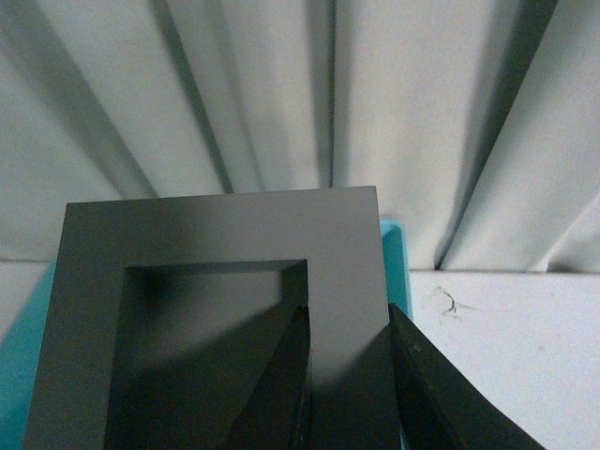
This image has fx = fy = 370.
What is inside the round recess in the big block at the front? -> The recess is rectangular, not round, and looks empty.
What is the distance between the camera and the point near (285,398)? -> 68 millimetres
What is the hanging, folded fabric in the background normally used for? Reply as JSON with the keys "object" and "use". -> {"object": "curtain", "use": "blocking light or view, or screening off an area"}
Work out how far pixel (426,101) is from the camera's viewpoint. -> 232 millimetres
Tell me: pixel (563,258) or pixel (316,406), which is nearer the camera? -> Pixel (316,406)
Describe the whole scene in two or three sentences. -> A dark grey block with a recess in its face fills much of the foreground, with black gripper fingers at the bottom edge. Behind it, part of a teal object rests on a white surface that has a small dark mark. Pale, folded curtains hang across the background.
